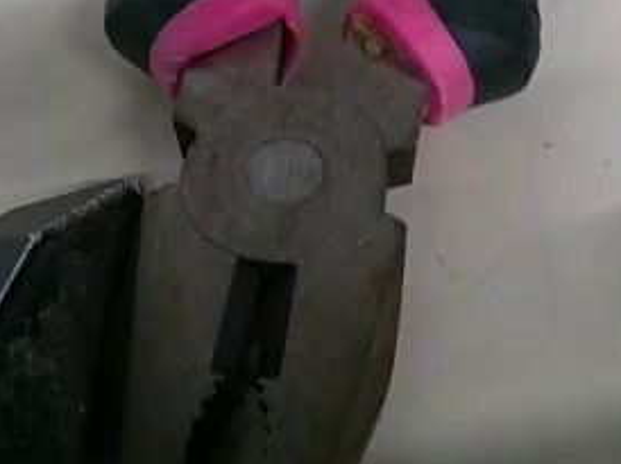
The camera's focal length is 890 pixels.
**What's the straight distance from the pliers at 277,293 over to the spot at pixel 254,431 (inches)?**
0.5 in

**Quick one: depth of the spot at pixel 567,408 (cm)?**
9.6 cm

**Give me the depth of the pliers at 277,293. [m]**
0.083 m

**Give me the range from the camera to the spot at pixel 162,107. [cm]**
10.9 cm

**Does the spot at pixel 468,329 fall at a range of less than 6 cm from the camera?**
No

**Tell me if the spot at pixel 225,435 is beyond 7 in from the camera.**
No

